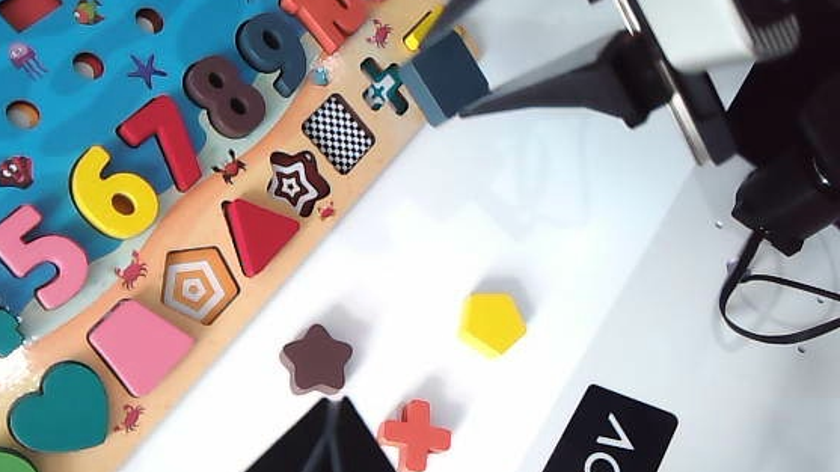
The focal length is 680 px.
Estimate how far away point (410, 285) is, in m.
0.37
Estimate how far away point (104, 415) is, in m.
0.29
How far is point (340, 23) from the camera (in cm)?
37.9
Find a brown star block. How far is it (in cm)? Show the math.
Pixel: (318, 359)
Opposite edges: (279, 358), (350, 361)
Apparent size = √((350 - 279)² + (361 - 358)²) = 71 px
Physical size ≈ 3.5 cm
Depth = focal length · physical size / apparent size = 680 · 3.5 / 71 = 33.5 cm
